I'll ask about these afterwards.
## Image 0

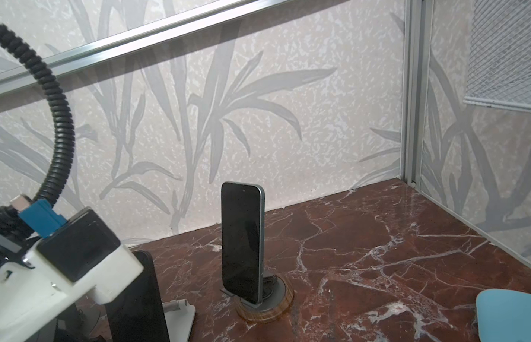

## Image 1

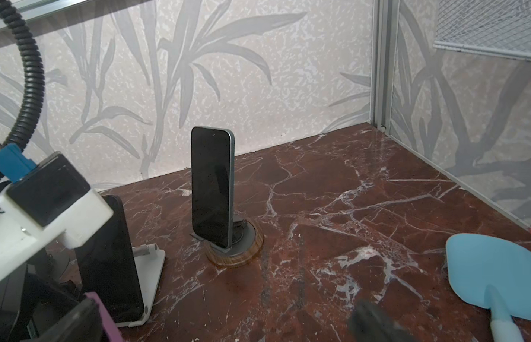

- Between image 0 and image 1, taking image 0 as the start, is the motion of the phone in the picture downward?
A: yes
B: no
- B
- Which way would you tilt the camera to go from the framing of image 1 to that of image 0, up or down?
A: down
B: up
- B
